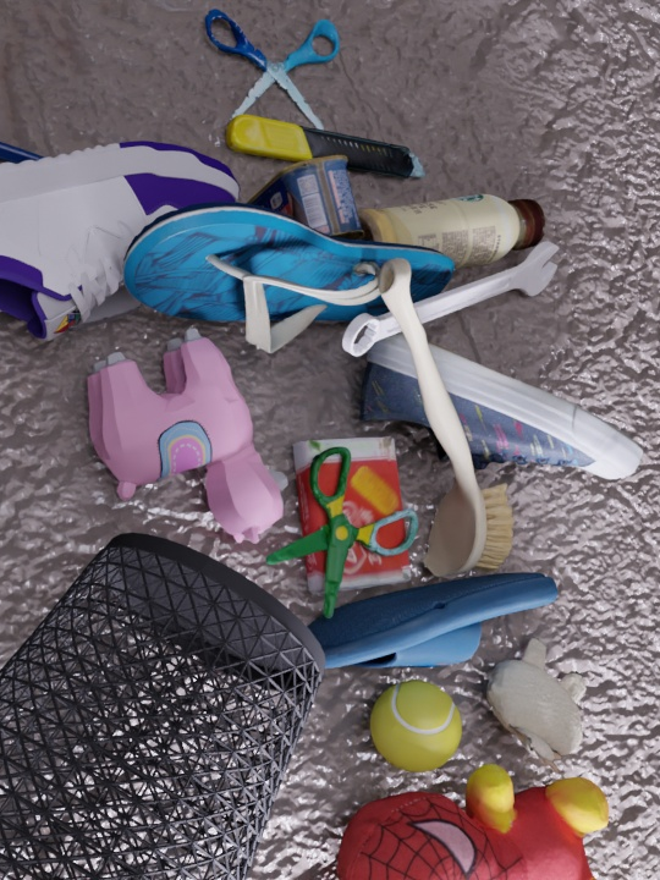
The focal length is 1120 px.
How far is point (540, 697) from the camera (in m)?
0.83
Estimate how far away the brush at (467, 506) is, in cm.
80.3
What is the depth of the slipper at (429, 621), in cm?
81.4
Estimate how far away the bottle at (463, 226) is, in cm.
89.3
